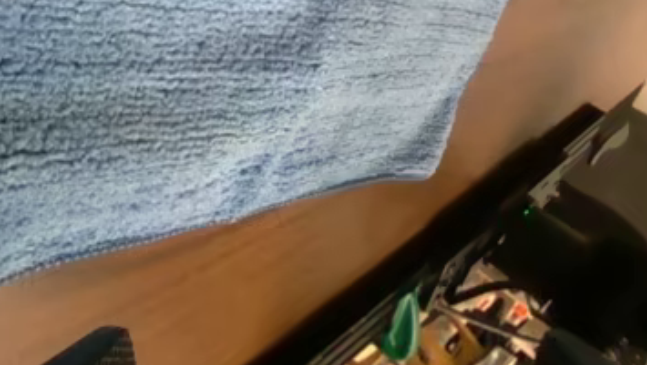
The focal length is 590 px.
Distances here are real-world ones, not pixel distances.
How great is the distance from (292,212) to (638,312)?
0.282 meters

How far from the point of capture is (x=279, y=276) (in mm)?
300

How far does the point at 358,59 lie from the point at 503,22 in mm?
129

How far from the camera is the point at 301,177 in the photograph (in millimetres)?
253

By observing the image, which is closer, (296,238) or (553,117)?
(296,238)

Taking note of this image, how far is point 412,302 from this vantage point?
0.414 metres

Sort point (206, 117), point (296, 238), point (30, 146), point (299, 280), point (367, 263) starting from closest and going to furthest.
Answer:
point (30, 146), point (206, 117), point (296, 238), point (299, 280), point (367, 263)

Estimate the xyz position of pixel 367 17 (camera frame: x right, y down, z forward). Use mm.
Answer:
(16, -61, 216)

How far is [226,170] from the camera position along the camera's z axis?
0.211 meters

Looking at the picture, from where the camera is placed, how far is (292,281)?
0.315 metres

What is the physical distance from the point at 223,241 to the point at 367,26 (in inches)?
4.01

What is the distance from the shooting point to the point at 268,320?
32.2cm

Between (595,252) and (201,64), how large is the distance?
1.230 ft

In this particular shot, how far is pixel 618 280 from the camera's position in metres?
0.425

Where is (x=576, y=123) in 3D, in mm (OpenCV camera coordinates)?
(258, -61, 598)

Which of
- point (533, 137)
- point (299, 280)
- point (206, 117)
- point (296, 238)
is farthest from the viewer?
point (533, 137)

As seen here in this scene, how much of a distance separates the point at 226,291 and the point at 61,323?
8.3cm

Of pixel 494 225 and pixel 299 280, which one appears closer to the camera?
pixel 299 280

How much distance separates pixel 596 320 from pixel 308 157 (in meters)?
0.288

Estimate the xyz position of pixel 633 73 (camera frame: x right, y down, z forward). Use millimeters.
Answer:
(373, -131, 700)

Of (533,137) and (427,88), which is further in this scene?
(533,137)

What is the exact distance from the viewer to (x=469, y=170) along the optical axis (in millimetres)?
435

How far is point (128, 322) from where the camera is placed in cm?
22.5
